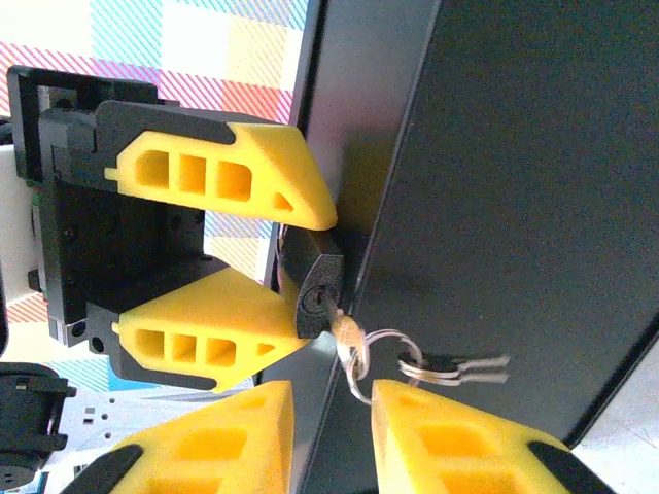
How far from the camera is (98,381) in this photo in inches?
30.55

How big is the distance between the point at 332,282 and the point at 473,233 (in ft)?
0.14

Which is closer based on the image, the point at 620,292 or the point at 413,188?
the point at 413,188

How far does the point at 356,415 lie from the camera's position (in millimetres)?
142

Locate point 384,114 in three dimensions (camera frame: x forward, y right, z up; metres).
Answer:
(0.100, 0.015, 0.033)

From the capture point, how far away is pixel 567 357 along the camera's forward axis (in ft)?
0.58

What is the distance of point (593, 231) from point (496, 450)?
104 millimetres

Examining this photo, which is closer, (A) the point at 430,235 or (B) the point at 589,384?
(A) the point at 430,235

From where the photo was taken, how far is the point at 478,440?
0.220 ft

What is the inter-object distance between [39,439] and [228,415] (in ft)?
1.25

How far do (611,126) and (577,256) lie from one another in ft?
0.15

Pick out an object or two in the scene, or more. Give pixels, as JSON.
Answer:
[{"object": "thin wire ring", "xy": [416, 351]}]

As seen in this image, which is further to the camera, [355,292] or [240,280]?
[240,280]

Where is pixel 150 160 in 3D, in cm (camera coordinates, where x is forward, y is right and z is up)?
(11.6, -5.0, 2.6)

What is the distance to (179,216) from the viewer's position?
0.17 m

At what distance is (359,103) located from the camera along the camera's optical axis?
0.365 feet

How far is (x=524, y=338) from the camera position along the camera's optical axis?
0.503ft

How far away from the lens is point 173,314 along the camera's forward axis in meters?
0.13
